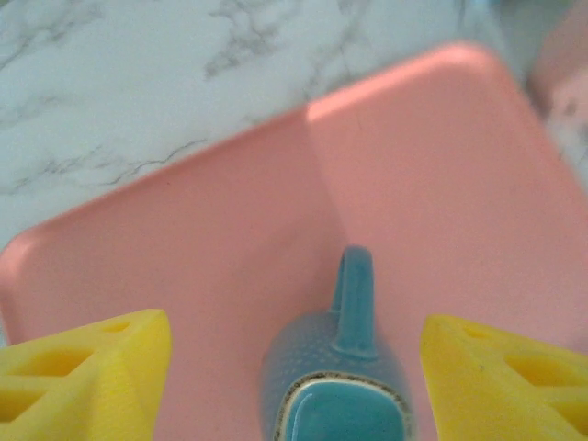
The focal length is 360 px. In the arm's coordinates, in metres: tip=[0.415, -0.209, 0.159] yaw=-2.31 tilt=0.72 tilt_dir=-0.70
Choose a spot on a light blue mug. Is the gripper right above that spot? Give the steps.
Light blue mug: pixel (333, 385)
Going straight down, the gripper lands at: (305, 308)
Error right in the image: about 0.012 m
Error up in the image: about -0.023 m
Image right, in the arm's axes = (cos(yaw), sin(yaw)) = (cos(-2.31), sin(-2.31)) = (-0.674, -0.739)
Image up, in the arm's axes = (-sin(yaw), cos(yaw)) = (0.739, -0.674)
Move = error right * image right + error up * image up = 0.012 * (-0.674, -0.739) + (-0.023) * (0.739, -0.674) = (-0.025, 0.007) m
Target = tip + move = (0.415, -0.209) + (-0.025, 0.007) = (0.390, -0.202) m
Length of the move = sqrt((-0.025)^2 + 0.007^2) = 0.026 m
Lined up (within 0.02 m)? 0.026 >= 0.02, so no
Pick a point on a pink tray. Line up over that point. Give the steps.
Pink tray: pixel (427, 164)
Going straight down, the gripper lands at: (305, 308)
Error right in the image: about 0.085 m
Error up in the image: about 0.098 m
Image right, in the arm's axes = (cos(yaw), sin(yaw)) = (cos(-2.31), sin(-2.31)) = (-0.674, -0.739)
Image up, in the arm's axes = (-sin(yaw), cos(yaw)) = (0.739, -0.674)
Move = error right * image right + error up * image up = 0.085 * (-0.674, -0.739) + 0.098 * (0.739, -0.674) = (0.015, -0.129) m
Target = tip + move = (0.415, -0.209) + (0.015, -0.129) = (0.430, -0.338) m
Length of the move = sqrt(0.015^2 + (-0.129)^2) = 0.130 m
Lined up already (within 0.02 m)? 0.130 >= 0.02, so no
